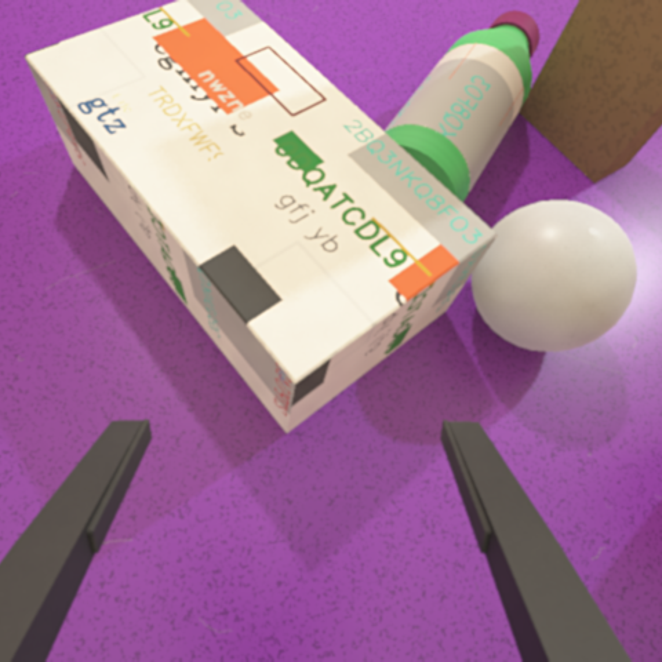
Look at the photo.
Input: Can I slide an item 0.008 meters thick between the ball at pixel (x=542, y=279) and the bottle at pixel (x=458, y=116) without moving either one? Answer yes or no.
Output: Yes.
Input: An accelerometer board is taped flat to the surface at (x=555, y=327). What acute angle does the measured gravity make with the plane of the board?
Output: 16 deg.
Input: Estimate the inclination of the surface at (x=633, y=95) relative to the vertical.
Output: 0 deg.
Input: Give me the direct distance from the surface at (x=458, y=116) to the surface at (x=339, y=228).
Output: 0.092 meters.
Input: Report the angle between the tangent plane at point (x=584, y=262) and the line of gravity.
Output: 67 deg.
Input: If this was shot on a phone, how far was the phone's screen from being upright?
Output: 63 deg.
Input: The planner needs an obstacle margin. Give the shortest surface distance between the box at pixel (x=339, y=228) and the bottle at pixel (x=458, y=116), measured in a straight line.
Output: 0.005 meters.
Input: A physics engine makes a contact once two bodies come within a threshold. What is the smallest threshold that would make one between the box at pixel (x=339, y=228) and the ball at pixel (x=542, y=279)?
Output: 0.003 meters.
